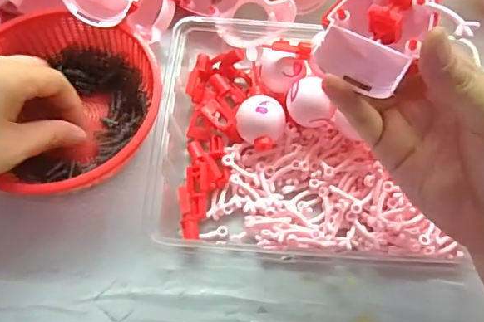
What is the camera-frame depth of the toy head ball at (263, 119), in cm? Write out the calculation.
Edge pixels: (261, 94), (261, 151)
Actual size across the line of sight ≈ 3.9 cm
Size in the image = 151 - 94 = 57 px
Focal length ≈ 470 px
Distance from the camera = focal length × actual size / size in the image = 470 × 3.9 / 57 = 32.2 cm
